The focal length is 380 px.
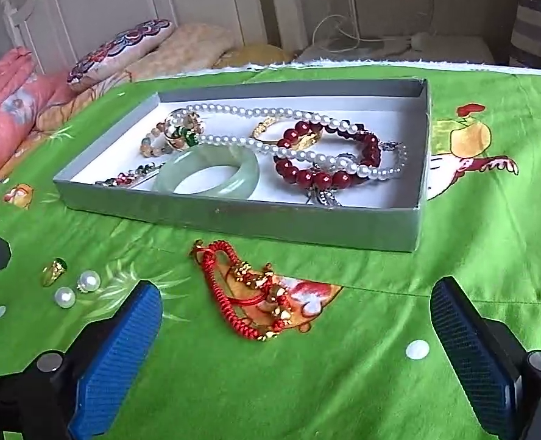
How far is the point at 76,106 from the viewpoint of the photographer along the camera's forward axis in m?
0.96

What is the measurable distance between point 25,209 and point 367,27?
3.255ft

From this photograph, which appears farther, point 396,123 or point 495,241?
point 396,123

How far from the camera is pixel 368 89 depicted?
0.31 metres

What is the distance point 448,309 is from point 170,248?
0.603 ft

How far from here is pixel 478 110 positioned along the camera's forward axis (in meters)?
0.29

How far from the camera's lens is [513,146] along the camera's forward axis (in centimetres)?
23.5

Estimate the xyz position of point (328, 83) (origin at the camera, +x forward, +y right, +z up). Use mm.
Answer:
(320, 52, 122)

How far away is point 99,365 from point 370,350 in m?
0.12

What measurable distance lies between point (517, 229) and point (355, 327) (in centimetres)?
11.0

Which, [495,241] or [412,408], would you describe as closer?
[412,408]

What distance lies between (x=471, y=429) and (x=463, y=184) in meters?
0.16

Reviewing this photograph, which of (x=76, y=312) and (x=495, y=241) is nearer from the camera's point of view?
(x=495, y=241)

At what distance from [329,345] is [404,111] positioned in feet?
0.72

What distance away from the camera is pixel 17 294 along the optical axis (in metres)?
0.24

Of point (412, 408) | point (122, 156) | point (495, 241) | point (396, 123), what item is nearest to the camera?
point (412, 408)

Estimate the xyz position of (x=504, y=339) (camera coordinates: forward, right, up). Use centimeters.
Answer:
(7.5, 5.5, -3.0)

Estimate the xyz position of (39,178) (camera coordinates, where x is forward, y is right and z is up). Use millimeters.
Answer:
(377, -271, 42)

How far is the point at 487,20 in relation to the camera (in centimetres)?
80.4

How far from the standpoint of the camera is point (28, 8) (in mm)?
1305

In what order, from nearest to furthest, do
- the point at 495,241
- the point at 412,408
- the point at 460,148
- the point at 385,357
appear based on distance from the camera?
1. the point at 412,408
2. the point at 385,357
3. the point at 495,241
4. the point at 460,148

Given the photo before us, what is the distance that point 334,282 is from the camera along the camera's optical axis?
0.19 meters

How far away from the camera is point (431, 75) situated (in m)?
0.35
